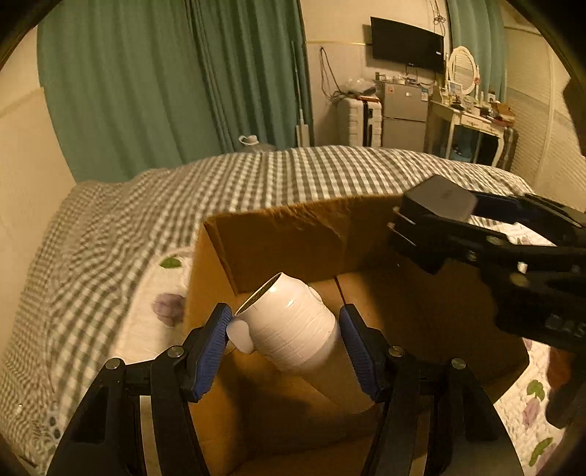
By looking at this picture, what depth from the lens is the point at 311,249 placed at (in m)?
0.213

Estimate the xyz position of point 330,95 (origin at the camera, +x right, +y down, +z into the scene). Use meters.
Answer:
(0.410, -1.377, 1.622)

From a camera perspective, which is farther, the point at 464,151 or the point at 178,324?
the point at 464,151

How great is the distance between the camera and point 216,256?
19.0cm

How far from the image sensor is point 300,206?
0.593 ft

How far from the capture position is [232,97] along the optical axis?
169.6 cm

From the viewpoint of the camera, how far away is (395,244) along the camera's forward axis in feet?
0.409

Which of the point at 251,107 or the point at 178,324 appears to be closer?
the point at 178,324

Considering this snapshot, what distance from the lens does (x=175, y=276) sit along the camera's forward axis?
0.822ft

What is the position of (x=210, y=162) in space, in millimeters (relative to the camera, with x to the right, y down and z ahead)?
(-169, -201, 466)

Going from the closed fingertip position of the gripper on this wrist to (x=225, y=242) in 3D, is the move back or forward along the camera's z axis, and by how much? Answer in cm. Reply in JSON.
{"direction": "forward", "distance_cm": 5.7}

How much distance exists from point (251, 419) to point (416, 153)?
58.6 cm

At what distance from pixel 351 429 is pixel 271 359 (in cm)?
12.8

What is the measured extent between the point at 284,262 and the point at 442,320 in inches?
6.96

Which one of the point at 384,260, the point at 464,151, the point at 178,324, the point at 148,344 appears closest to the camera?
the point at 148,344

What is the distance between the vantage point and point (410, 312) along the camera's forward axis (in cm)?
21.6

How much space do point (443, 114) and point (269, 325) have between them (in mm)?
2196

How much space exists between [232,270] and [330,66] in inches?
81.07

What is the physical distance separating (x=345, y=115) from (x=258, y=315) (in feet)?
5.881

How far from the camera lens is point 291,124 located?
1.900 meters

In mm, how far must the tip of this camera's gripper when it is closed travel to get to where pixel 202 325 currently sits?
51

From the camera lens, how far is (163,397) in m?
0.048

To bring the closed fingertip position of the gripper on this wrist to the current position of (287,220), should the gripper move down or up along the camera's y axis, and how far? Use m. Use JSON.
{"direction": "up", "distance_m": 0.059}

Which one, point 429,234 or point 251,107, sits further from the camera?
point 251,107

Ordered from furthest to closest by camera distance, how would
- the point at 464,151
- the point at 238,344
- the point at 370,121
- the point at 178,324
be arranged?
the point at 464,151 → the point at 370,121 → the point at 178,324 → the point at 238,344

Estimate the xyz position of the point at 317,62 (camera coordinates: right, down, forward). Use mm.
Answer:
(287, -1619, 1413)

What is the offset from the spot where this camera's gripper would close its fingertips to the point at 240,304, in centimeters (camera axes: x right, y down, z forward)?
(-4.6, 2.2, 10.0)
